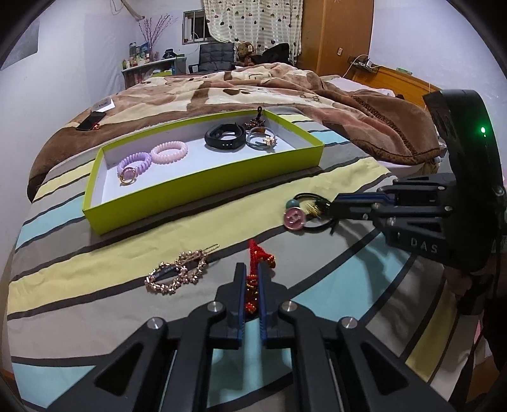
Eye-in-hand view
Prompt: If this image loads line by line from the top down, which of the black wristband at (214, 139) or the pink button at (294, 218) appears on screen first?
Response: The black wristband.

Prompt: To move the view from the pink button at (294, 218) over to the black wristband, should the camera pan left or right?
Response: Left.

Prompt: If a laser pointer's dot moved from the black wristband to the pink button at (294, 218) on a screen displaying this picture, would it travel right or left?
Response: Right.

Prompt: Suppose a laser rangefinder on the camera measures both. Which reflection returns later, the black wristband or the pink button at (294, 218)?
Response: The black wristband.

